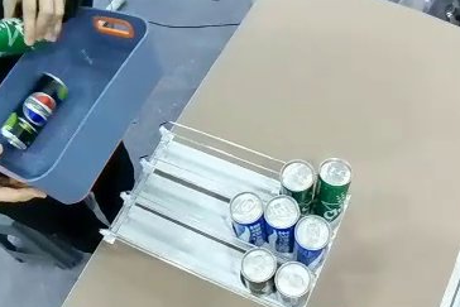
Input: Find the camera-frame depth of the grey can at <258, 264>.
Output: approximately 25.2 inches
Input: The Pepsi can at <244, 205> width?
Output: approximately 1.8 inches
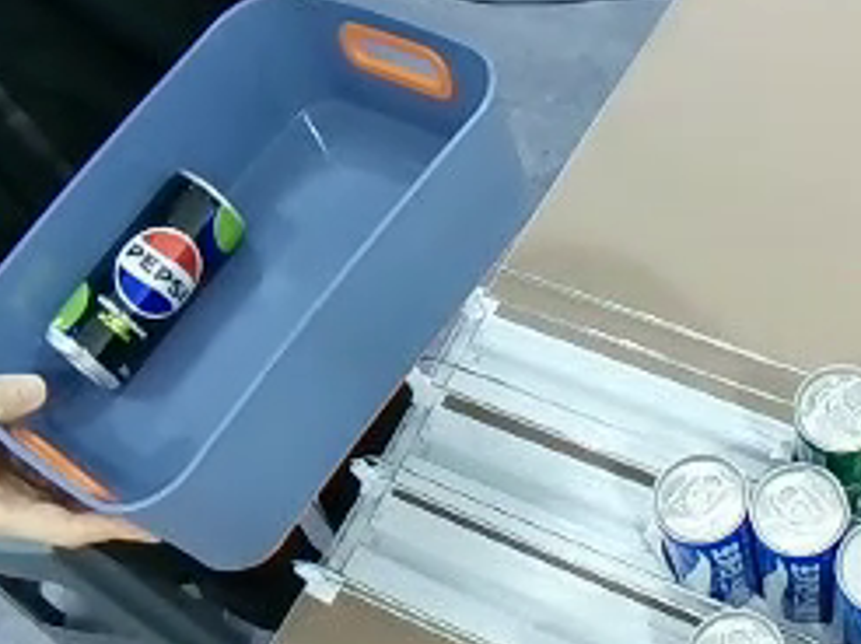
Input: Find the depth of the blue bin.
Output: approximately 27.9 inches
